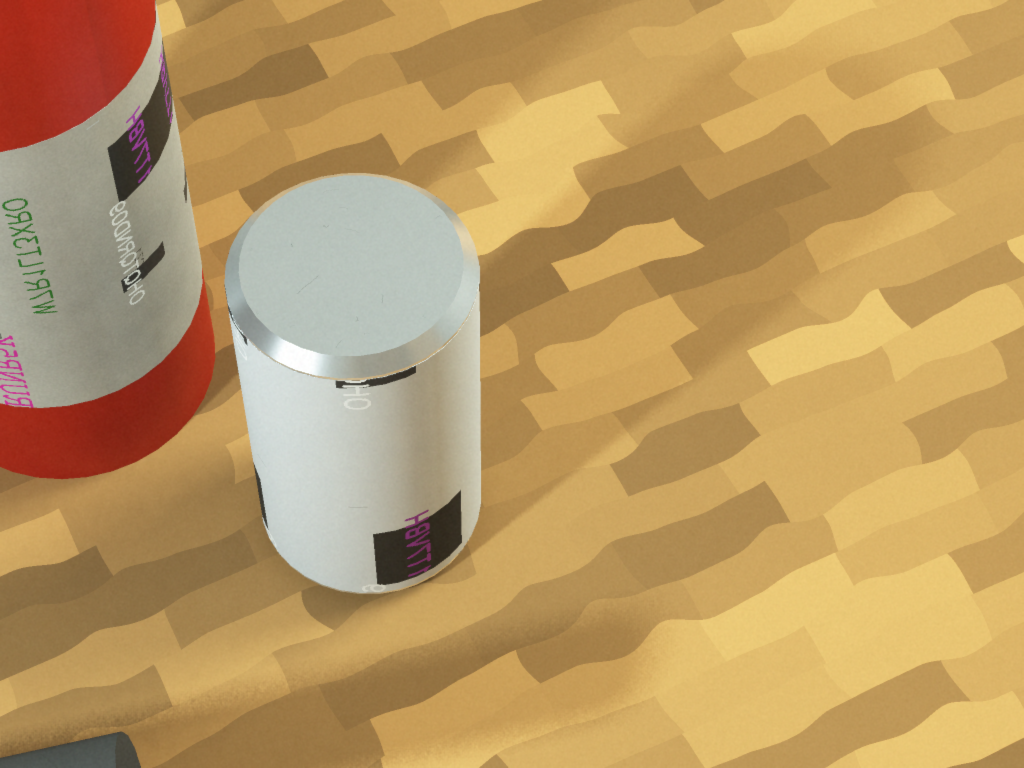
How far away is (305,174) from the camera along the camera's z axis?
2.518 feet

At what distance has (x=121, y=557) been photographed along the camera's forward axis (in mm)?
687

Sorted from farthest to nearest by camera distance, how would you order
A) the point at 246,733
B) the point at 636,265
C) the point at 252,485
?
1. the point at 636,265
2. the point at 252,485
3. the point at 246,733

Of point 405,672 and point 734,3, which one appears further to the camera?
point 734,3

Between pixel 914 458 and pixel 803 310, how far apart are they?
6.3cm

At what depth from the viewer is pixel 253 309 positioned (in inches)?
23.14

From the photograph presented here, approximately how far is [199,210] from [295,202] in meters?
0.159

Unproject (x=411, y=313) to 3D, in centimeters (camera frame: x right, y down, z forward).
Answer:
(-2.6, -1.8, 58.7)

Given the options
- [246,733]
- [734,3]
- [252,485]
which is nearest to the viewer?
[246,733]

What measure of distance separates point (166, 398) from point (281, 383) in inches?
4.34

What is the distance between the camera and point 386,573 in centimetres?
66.7

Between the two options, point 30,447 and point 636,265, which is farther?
point 636,265

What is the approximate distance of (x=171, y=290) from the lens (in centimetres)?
66.2

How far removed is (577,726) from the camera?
65.8cm

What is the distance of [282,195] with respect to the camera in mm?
609

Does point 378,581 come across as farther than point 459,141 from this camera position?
No

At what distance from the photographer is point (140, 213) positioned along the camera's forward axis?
62.3cm

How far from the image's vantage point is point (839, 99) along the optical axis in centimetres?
78.7

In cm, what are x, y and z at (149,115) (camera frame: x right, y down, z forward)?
(-9.5, -7.0, 60.4)

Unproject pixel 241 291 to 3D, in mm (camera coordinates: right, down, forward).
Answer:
(-69, -24, 591)

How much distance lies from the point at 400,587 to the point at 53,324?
127 mm

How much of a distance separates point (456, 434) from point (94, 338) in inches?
4.21

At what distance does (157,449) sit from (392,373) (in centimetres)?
14.9
